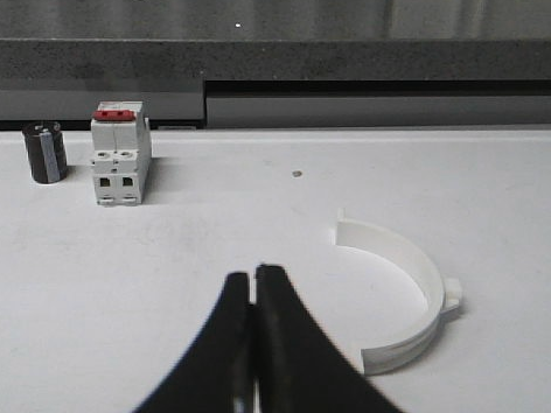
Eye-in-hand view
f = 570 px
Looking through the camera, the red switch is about 44 cm away.
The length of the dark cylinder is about 5 cm.
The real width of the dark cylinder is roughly 3 cm.
